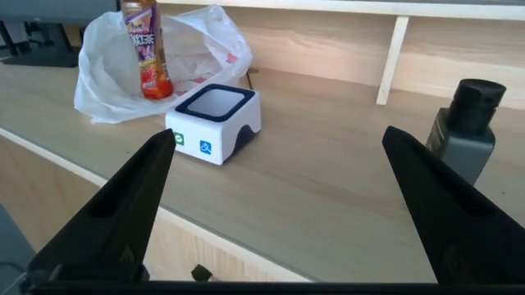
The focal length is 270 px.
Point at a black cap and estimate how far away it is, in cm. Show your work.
Position in the image: (477, 100)
Opposite edges: (465, 133), (484, 81)
Apparent size = √((484 − 465)² + (133 − 81)²) = 55 px
Physical size ≈ 4.4 cm
Depth = focal length × physical size / apparent size = 270 × 4.4 / 55 = 21.6 cm
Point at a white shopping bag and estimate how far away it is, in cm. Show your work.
Position in the image: (102, 98)
Opposite edges: (78, 69), (251, 59)
Apparent size = √((251 − 78)² + (69 − 59)²) = 173 px
Physical size ≈ 32.0 cm
Depth = focal length × physical size / apparent size = 270 × 32.0 / 173 = 49.9 cm
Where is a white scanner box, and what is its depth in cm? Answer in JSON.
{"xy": [215, 123], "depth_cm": 34.3}
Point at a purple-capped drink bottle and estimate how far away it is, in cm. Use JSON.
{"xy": [143, 49], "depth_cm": 51.4}
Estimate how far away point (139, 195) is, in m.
0.084
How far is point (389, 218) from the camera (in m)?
0.287
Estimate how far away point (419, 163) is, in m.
0.096
